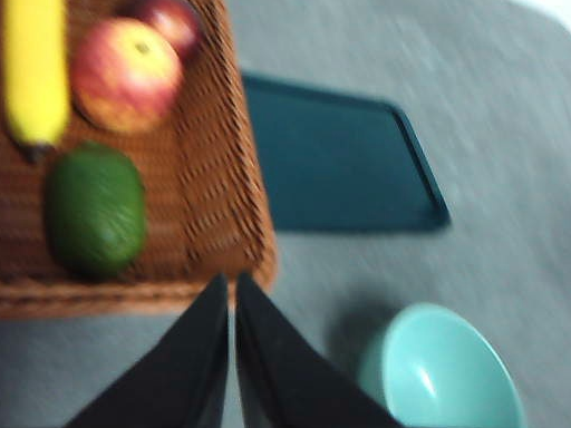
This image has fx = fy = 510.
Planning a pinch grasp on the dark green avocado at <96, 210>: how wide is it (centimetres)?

5.6cm, roughly.

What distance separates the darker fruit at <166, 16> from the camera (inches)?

Maybe 14.1in.

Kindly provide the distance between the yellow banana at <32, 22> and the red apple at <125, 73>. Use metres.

I get 0.068m.

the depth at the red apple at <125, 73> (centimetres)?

Roughly 31.5cm from the viewpoint.

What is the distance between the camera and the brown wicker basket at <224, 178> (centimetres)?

The camera is 34.4cm from the brown wicker basket at <224, 178>.

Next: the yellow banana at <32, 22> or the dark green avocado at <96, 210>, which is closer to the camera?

The dark green avocado is closest.

